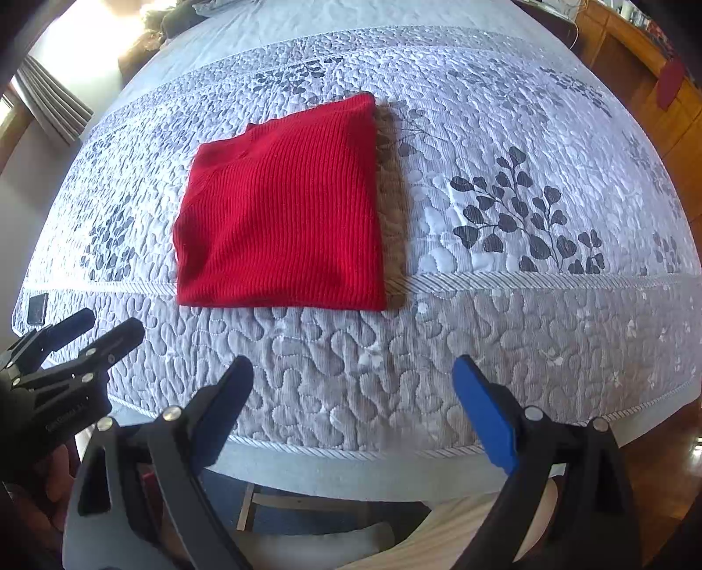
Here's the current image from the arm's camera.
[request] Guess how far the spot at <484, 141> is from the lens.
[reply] approx. 0.259 m
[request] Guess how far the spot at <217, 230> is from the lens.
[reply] approx. 0.240 m
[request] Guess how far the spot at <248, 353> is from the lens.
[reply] approx. 0.232 m
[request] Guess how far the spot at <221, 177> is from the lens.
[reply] approx. 0.248 m
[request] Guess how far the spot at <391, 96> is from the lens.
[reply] approx. 0.310 m
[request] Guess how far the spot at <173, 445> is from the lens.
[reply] approx. 0.055 m
